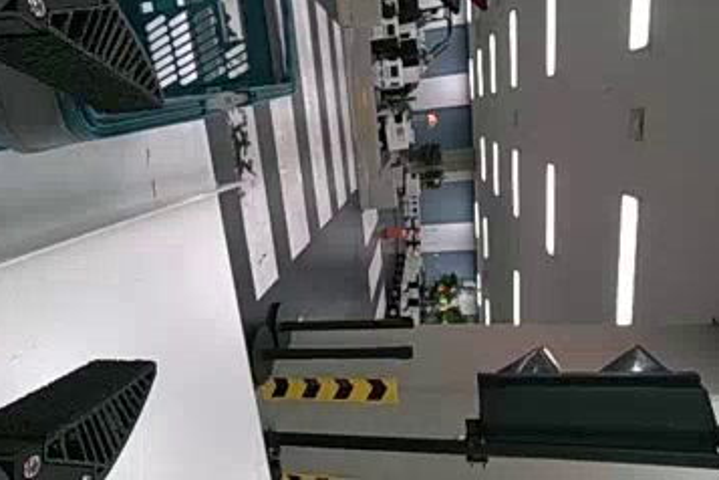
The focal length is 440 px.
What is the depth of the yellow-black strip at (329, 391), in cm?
254.7
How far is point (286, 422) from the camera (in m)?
2.596
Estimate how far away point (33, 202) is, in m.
0.324
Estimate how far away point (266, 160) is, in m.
2.900
